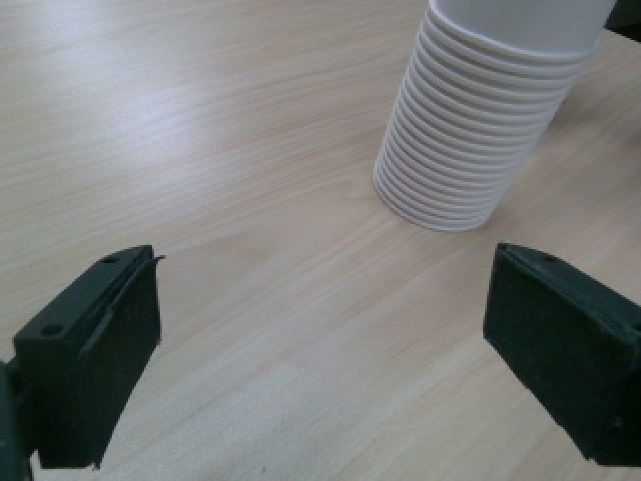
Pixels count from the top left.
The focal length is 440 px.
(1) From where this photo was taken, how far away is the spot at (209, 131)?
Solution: 10.8 inches
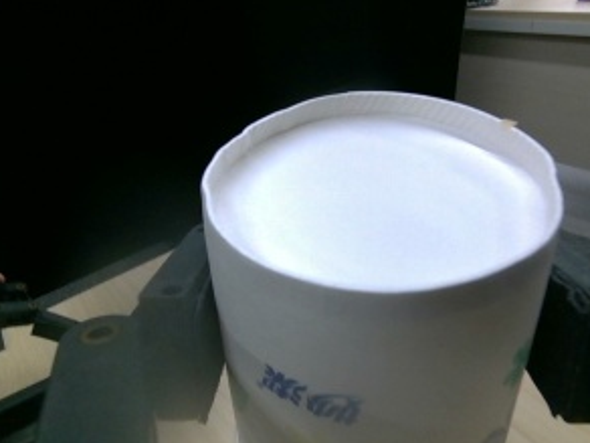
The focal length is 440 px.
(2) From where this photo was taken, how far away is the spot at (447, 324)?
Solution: 2.1 inches
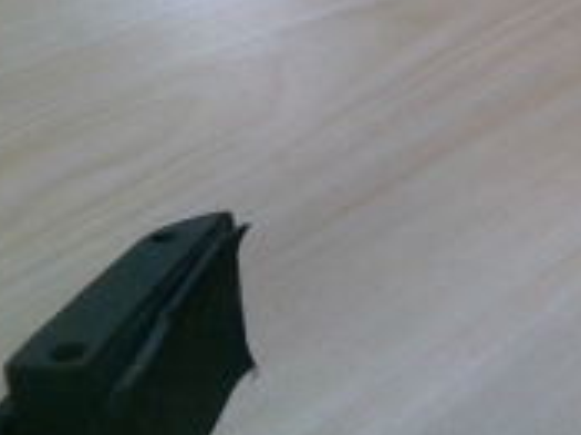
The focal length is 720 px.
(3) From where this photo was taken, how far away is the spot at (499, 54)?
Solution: 8.9 inches
